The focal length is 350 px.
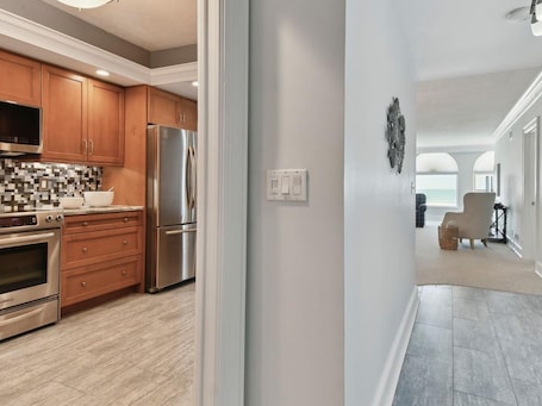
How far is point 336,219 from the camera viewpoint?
1131 mm

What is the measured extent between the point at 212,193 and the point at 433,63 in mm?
2619

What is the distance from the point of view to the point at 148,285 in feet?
12.7

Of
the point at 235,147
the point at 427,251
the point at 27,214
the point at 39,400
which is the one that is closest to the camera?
the point at 235,147

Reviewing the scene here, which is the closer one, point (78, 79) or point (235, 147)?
point (235, 147)

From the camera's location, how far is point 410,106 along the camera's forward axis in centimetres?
291

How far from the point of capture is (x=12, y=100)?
2972 mm

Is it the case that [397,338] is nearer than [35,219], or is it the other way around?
[397,338]

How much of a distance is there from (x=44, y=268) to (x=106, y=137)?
144cm

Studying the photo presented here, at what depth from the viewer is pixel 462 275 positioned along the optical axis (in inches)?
171

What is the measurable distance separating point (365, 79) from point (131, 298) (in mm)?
3314

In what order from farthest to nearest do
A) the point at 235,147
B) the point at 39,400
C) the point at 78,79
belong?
the point at 78,79 > the point at 39,400 > the point at 235,147

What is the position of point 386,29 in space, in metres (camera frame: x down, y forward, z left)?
(-0.91, 1.76, -0.61)

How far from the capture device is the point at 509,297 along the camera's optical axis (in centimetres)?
347

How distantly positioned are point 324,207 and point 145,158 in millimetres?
3066

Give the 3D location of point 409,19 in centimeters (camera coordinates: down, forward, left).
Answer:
(-118, 215, -89)

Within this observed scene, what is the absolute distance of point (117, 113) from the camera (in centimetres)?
387

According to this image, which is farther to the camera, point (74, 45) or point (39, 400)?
point (74, 45)

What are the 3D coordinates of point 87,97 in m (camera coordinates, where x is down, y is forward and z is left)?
(-1.05, 3.54, 1.79)

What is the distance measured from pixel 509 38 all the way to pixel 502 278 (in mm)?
3015

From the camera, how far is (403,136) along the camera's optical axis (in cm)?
227

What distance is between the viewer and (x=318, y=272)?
3.83 ft

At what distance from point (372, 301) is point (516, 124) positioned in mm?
6091
